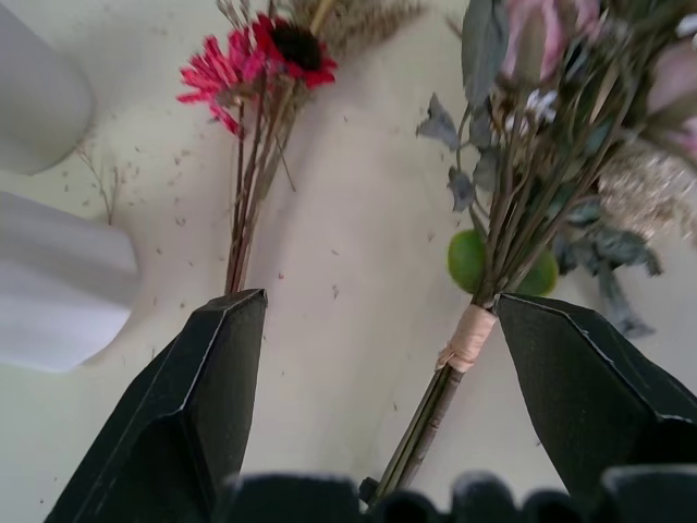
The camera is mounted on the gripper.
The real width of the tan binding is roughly 0.011 m.
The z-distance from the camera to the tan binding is 0.165 m.
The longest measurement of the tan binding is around 0.025 m.
